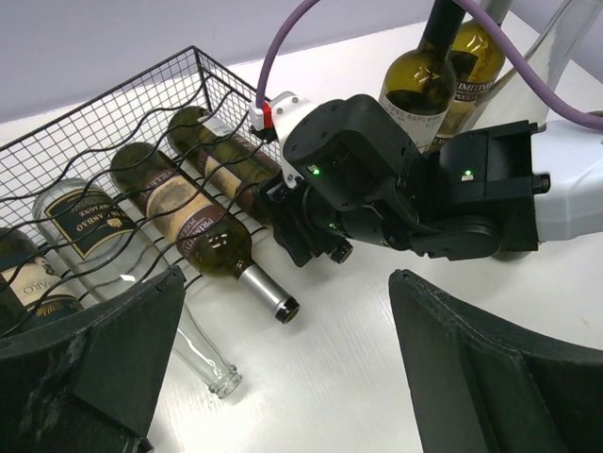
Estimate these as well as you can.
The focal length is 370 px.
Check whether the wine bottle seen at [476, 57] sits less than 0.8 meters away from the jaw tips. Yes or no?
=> yes
